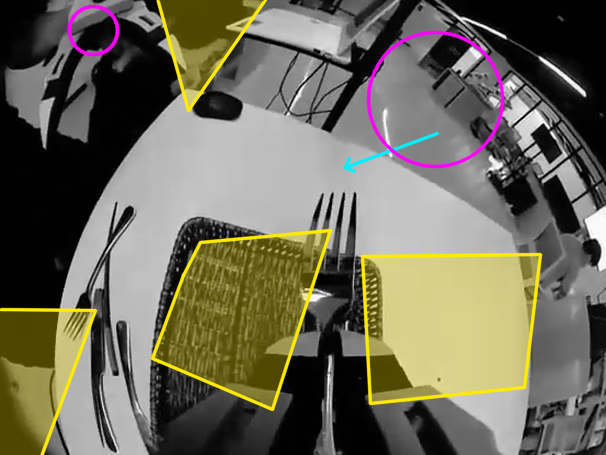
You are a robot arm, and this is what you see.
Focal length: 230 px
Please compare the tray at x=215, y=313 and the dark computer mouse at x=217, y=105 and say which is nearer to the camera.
the tray
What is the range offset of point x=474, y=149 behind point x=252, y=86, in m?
1.42 m
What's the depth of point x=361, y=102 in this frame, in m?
2.13 m
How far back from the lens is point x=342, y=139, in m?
0.48 m
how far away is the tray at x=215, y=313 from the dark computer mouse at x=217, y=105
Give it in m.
0.36 m
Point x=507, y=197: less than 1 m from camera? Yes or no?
no
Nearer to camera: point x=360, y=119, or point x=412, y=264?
point x=412, y=264
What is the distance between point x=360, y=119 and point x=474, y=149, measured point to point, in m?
2.68 m
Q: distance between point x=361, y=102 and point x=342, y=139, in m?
2.06 m
